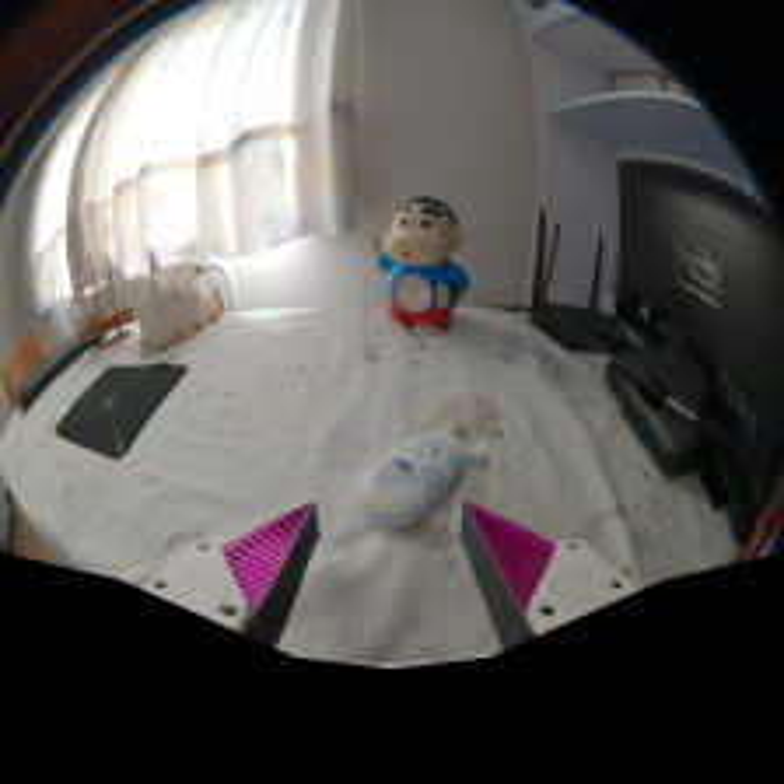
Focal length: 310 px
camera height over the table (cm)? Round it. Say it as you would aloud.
Twenty-two centimetres
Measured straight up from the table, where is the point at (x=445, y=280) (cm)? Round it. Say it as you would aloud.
Nine centimetres
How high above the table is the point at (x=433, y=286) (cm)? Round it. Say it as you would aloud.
Eight centimetres
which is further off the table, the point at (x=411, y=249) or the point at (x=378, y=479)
The point at (x=411, y=249)
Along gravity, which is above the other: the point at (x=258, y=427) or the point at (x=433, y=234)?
The point at (x=433, y=234)
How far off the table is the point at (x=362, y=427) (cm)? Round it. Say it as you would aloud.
Zero centimetres
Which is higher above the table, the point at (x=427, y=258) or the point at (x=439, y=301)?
The point at (x=427, y=258)
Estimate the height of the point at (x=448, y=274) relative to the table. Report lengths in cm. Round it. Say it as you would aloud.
Ten centimetres
